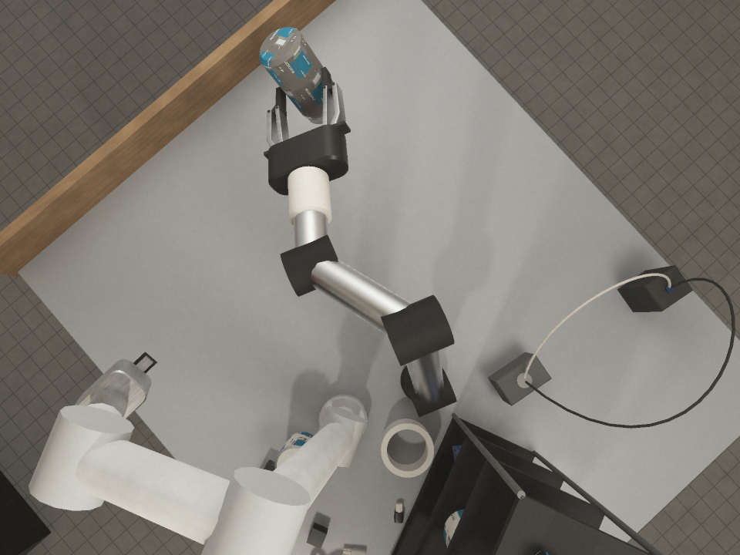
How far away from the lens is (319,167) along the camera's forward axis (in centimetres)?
76.3

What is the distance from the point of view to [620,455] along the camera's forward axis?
1.060m

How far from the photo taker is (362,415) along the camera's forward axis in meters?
1.032

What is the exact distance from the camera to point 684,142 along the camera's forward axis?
6.128ft

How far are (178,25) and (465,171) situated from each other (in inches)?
52.80

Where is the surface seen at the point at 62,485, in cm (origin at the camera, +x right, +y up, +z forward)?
(-27.8, -18.8, 49.9)

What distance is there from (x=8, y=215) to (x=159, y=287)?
1133mm

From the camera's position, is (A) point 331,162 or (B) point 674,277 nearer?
(A) point 331,162

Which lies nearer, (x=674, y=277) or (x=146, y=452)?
(x=146, y=452)

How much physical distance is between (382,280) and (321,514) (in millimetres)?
463

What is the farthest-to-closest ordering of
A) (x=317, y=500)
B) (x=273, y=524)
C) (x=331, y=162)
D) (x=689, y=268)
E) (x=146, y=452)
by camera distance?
(x=689, y=268) > (x=317, y=500) > (x=331, y=162) > (x=146, y=452) > (x=273, y=524)

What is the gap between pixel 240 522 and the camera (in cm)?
43.0

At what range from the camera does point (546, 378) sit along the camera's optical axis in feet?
3.285

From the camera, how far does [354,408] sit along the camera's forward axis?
1.033 meters

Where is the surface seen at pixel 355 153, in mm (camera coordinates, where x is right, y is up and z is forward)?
(-29, 247, 1105)

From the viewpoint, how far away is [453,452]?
104.1 cm

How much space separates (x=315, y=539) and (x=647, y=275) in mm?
752

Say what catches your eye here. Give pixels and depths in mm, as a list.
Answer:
- plug [353, 551]: 1037 mm
- block [317, 535]: 1022 mm
